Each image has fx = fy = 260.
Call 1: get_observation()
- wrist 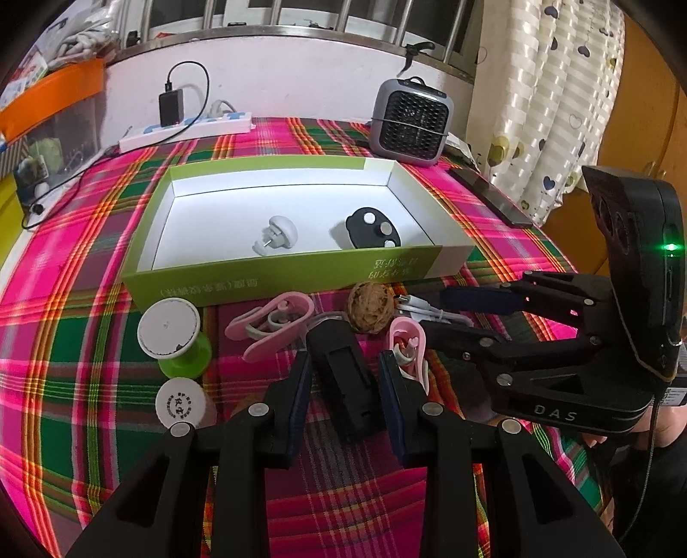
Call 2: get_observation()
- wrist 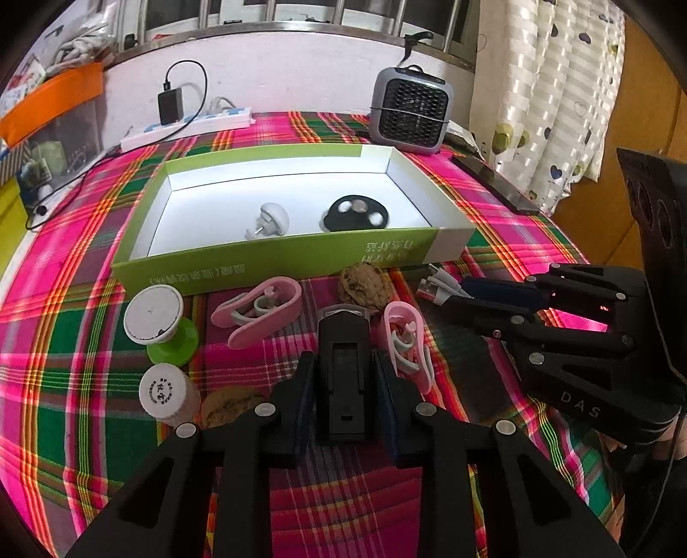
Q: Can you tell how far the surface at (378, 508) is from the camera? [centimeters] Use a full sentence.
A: From where the picture was taken, the surface at (378, 508) is about 8.7 cm away.
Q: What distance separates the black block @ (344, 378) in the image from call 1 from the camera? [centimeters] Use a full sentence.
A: The camera's distance to the black block @ (344, 378) in the image from call 1 comes out to 11.8 cm.
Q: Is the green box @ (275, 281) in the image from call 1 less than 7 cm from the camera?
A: No
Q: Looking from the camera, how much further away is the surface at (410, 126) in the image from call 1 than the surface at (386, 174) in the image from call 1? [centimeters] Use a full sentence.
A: The depth gap between the surface at (386, 174) in the image from call 1 and the farther surface at (410, 126) in the image from call 1 is 4.8 cm.
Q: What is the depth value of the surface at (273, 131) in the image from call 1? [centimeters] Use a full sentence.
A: In camera coordinates, the surface at (273, 131) in the image from call 1 has a depth of 39.5 cm.
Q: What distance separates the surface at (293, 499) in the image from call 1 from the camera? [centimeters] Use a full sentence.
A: Seen from the camera, the surface at (293, 499) in the image from call 1 lies at a depth of 9.1 cm.
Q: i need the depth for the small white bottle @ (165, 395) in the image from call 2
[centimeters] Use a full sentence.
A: From the lens, the small white bottle @ (165, 395) in the image from call 2 is about 8.9 cm away.
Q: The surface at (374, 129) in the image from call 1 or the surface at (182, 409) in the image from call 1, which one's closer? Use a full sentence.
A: Between the surface at (182, 409) in the image from call 1 and the surface at (374, 129) in the image from call 1, the one closer to the camera is the surface at (182, 409) in the image from call 1.
